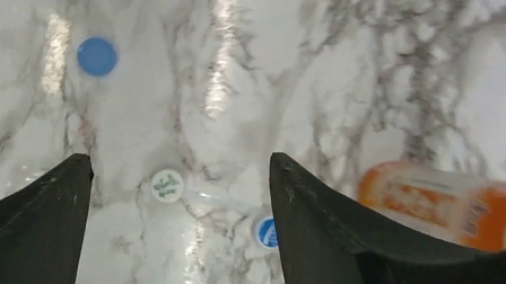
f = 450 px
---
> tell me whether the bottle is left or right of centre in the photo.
right
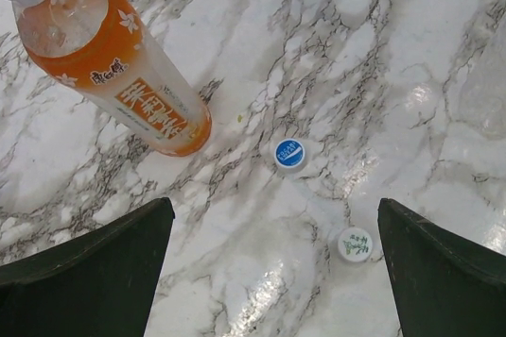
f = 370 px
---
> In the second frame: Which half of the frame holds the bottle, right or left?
left
